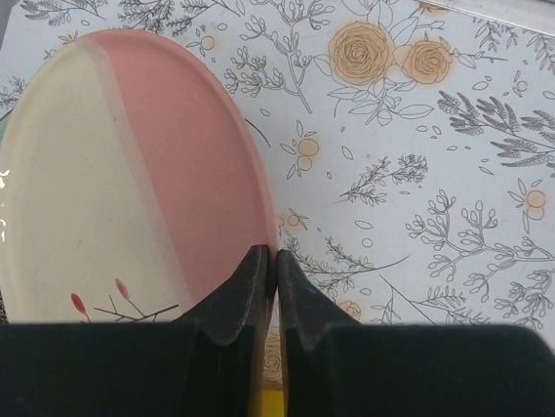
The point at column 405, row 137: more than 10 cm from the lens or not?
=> Yes
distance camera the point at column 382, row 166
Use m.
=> Close to 0.235 m.
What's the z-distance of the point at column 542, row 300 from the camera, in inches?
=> Depth: 8.9 in.
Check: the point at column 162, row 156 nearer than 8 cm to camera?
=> No
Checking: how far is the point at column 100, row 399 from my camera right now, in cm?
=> 3.0 cm from the camera.
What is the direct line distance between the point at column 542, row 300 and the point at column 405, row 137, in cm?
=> Somewhere around 12.7 cm.
